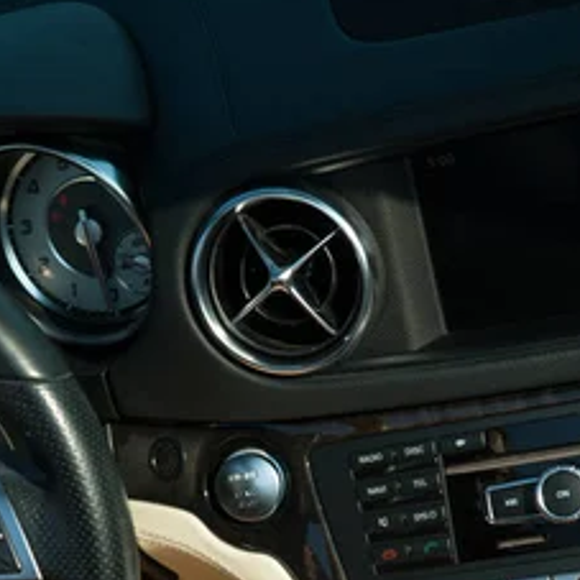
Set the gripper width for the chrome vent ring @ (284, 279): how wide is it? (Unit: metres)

0.09

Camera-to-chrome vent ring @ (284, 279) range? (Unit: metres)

1.46

